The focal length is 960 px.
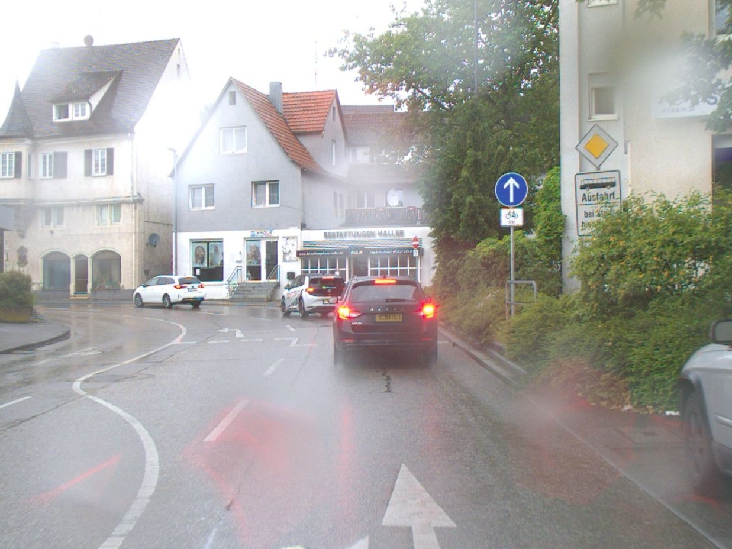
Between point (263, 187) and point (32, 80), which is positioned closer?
point (263, 187)

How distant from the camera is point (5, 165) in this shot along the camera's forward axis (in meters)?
56.7

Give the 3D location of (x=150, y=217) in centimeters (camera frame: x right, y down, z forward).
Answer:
(-1262, -318, 5603)

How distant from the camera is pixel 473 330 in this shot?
1927cm

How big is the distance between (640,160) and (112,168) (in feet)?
145

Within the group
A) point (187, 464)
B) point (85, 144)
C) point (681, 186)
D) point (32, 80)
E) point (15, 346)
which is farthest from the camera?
point (32, 80)

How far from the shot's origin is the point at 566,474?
7.49 metres

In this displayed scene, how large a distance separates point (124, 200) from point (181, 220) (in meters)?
3.89

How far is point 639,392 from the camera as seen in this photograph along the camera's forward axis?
424 inches

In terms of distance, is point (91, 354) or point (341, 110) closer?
point (91, 354)

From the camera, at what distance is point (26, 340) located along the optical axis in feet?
82.5

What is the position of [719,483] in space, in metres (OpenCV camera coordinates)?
(2.46, 1.38, 6.64)

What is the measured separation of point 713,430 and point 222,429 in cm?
507

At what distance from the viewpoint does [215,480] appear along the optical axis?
7.30 metres

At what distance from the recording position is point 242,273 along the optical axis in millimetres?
52191

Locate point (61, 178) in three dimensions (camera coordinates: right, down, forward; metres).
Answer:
(-17.95, -5.36, 56.32)

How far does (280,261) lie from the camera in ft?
169

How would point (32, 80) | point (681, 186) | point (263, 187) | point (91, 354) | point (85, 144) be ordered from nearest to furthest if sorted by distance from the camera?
point (681, 186) < point (91, 354) < point (263, 187) < point (85, 144) < point (32, 80)

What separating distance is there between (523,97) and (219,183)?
22.3m

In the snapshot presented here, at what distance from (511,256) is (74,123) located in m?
41.7

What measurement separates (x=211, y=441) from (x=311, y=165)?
45416 mm

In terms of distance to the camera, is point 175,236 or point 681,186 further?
point 175,236

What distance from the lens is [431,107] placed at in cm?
3639
